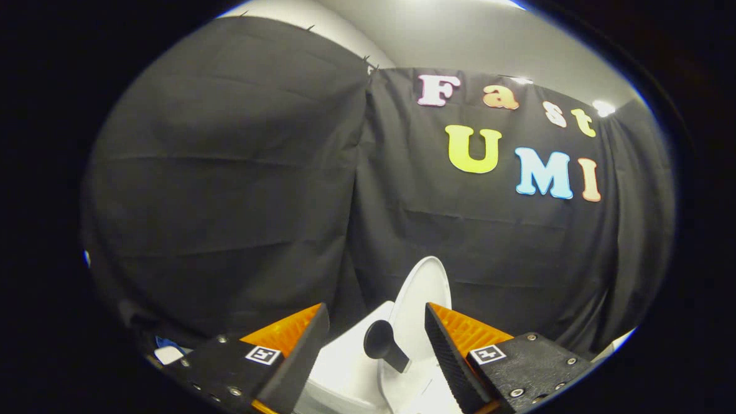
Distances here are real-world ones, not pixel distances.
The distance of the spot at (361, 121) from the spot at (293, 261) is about 924mm.
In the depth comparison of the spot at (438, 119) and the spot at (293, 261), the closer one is the spot at (293, 261).
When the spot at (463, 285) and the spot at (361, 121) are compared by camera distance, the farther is the spot at (361, 121).
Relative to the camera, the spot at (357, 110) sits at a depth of 1074mm.
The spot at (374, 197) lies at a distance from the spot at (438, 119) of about 655mm.
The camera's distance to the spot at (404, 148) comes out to 1065mm.
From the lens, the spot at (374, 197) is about 1044mm away.
